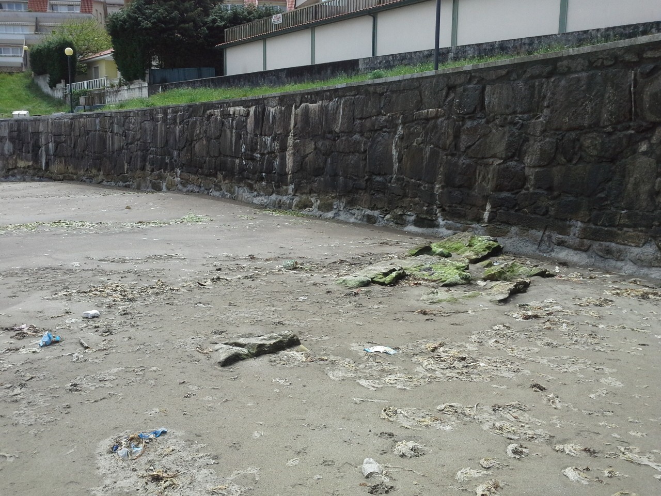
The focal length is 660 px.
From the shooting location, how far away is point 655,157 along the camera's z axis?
550 centimetres

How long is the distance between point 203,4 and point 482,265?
1143 inches

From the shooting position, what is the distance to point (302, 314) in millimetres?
4438

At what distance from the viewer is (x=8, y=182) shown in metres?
19.0

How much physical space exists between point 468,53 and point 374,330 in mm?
9799

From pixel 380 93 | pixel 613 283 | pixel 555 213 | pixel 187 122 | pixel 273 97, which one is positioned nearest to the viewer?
pixel 613 283

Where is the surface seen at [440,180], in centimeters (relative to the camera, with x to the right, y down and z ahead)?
(129, -79, 768)

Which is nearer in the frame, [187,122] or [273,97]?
[273,97]

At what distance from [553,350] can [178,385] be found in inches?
81.8

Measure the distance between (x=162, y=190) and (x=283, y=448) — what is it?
482 inches

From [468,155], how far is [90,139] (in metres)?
12.3

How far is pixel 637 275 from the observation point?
560cm

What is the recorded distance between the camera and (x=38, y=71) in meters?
46.2

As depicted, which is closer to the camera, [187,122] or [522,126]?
[522,126]

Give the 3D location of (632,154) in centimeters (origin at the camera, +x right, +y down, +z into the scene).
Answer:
(261, -80, 567)

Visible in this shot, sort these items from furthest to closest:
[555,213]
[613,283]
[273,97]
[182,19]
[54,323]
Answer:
[182,19] → [273,97] → [555,213] → [613,283] → [54,323]

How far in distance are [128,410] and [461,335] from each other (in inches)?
79.8

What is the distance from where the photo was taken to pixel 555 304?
4656 millimetres

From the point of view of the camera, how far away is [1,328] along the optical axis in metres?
4.09

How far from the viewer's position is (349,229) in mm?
8461

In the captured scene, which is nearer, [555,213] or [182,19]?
[555,213]

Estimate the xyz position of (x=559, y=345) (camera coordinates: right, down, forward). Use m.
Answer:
(1.33, 0.57, 3.81)

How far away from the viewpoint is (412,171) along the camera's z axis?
26.5 feet
